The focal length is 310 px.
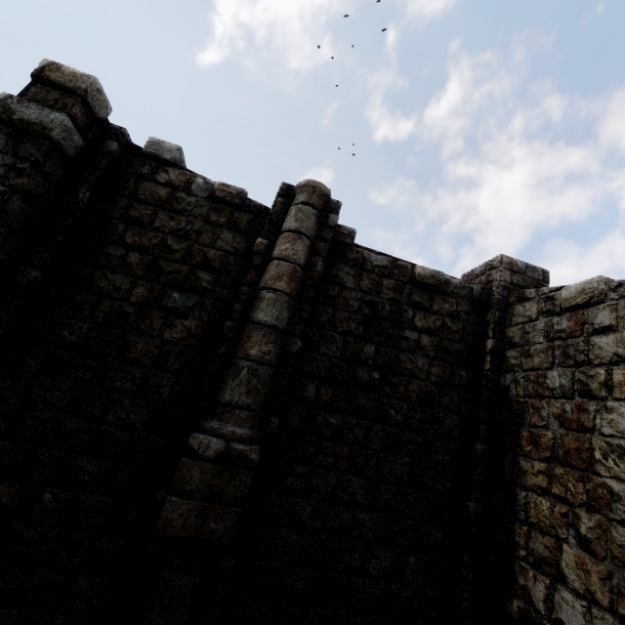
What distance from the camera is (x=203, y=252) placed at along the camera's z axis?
19.1 feet

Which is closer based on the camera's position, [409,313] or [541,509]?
[541,509]

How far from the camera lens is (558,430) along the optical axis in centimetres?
467

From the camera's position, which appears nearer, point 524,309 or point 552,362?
point 552,362

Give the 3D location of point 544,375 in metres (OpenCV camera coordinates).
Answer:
(3.85, 1.04, 5.18)

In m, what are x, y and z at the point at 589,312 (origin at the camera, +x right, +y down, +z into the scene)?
(4.25, 0.01, 4.80)

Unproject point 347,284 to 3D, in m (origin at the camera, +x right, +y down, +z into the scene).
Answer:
(0.70, -0.56, 6.28)

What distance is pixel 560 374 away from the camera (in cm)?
493

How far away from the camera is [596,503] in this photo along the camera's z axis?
391 centimetres

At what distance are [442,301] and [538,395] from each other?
238 centimetres

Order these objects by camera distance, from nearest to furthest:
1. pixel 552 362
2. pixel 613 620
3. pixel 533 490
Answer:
pixel 613 620, pixel 533 490, pixel 552 362

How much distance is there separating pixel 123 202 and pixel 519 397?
7.94m

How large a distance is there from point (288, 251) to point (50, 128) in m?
3.89

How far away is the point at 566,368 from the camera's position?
15.9ft

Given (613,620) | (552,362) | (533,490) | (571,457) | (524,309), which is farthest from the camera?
(524,309)

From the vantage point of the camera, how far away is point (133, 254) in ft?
18.2

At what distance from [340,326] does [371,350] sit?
2.48 ft

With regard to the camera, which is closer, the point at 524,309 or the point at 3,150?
the point at 3,150

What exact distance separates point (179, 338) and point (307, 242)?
2.82 meters

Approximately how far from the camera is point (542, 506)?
4527 mm

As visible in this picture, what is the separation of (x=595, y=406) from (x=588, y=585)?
2.12 meters

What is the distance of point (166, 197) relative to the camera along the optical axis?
594 centimetres

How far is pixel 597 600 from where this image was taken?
3.61 metres
